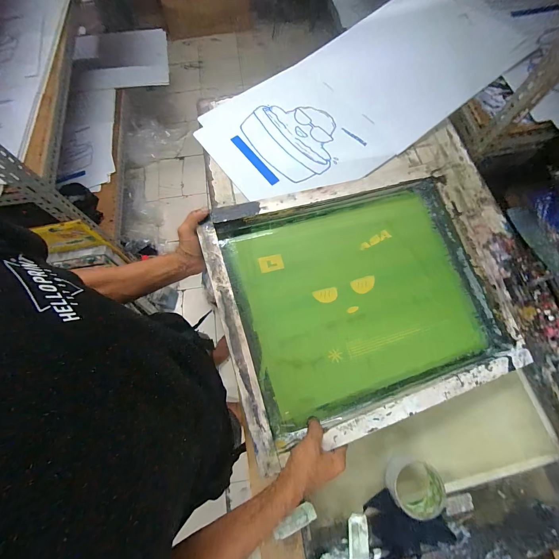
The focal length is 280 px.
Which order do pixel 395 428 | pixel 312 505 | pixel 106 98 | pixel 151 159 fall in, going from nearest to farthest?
pixel 312 505 < pixel 395 428 < pixel 106 98 < pixel 151 159

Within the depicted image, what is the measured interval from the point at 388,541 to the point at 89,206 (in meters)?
1.39

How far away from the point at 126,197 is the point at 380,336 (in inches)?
59.31

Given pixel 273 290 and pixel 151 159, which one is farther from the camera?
pixel 151 159

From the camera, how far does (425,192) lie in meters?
0.64

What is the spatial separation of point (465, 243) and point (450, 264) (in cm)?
5.1

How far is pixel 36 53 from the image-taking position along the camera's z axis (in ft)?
2.96

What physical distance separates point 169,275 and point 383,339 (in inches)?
16.37

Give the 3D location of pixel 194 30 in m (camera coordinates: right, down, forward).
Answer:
(-0.653, -1.906, 2.147)

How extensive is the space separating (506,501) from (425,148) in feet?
2.62

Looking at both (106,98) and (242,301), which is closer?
(242,301)

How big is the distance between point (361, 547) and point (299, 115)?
3.261 ft

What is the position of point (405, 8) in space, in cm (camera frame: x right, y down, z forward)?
(38.5, -83.0, 85.7)

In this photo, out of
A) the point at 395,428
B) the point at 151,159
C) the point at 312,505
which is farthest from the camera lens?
the point at 151,159

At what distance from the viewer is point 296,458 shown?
0.41m

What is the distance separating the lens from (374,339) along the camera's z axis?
539 mm

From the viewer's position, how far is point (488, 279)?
57.2cm

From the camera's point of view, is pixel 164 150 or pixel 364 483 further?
pixel 164 150

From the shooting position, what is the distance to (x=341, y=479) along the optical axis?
53.7 cm

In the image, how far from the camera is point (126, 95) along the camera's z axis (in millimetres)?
1541

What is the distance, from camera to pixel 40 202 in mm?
830

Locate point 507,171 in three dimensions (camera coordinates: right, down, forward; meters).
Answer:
(0.678, -0.321, 0.832)

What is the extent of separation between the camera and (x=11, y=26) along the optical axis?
2.845 feet
